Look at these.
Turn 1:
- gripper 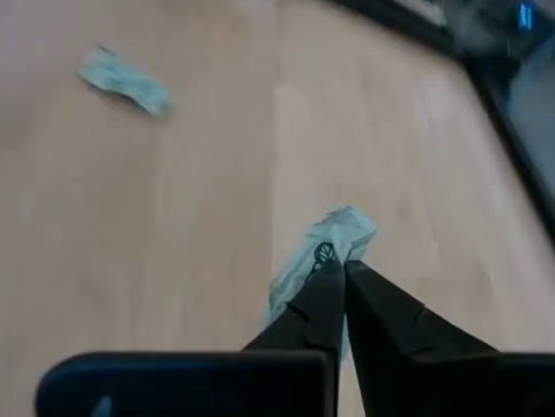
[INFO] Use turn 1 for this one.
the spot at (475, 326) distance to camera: 25.7 cm
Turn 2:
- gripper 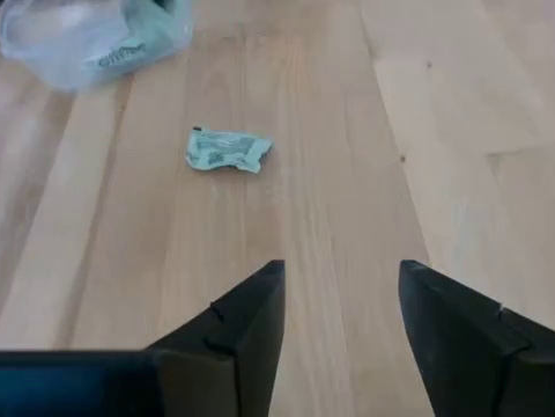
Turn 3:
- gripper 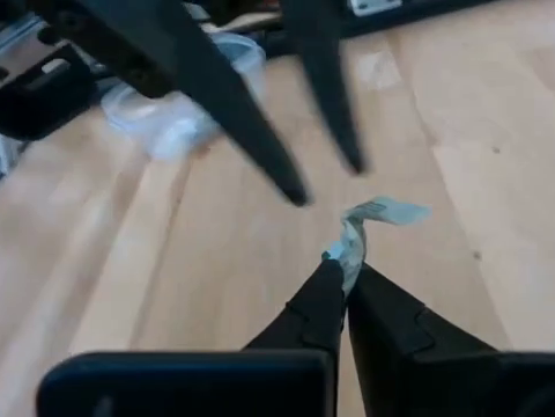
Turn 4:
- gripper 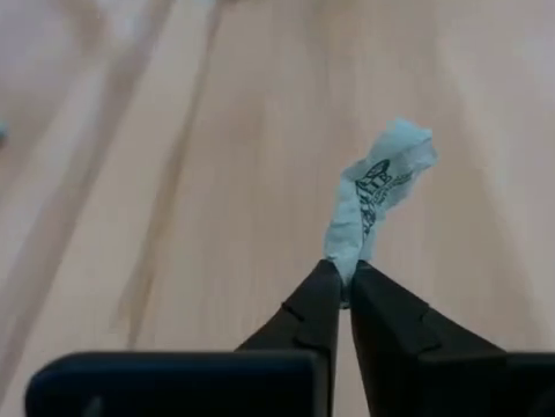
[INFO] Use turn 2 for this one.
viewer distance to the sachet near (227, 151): 24.1 cm
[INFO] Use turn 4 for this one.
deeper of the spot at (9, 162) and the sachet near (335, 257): the spot at (9, 162)
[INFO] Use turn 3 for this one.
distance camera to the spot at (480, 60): 30.0 cm
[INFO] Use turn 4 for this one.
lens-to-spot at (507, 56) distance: 30.1 cm
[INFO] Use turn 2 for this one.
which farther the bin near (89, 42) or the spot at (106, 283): the bin near (89, 42)
